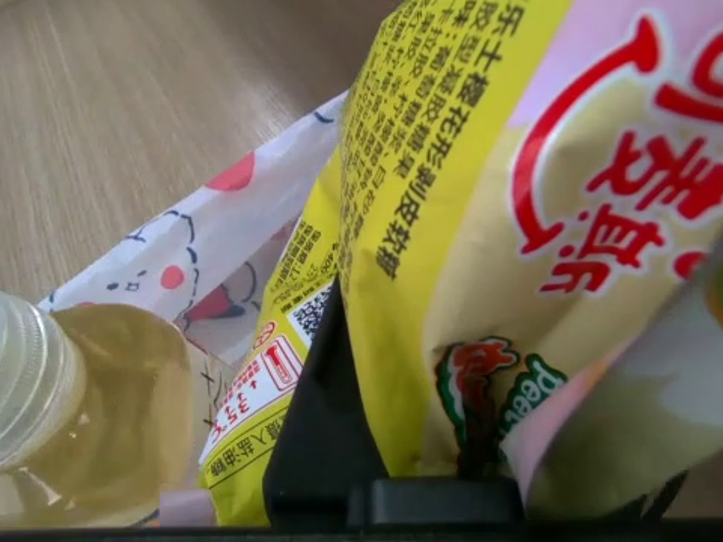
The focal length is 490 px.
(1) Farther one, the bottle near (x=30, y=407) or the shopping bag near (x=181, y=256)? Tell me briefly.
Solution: The shopping bag is deeper.
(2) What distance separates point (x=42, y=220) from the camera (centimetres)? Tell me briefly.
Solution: The camera is 34.8 centimetres from point (x=42, y=220).
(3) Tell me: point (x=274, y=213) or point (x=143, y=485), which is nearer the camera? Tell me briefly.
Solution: That would be point (x=143, y=485).
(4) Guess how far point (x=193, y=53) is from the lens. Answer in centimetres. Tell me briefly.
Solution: 41.9 centimetres.
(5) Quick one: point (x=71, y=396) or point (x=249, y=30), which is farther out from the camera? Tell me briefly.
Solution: Point (x=249, y=30), it's more distant.
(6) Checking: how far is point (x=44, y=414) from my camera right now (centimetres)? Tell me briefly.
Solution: Its depth is about 11.0 centimetres.
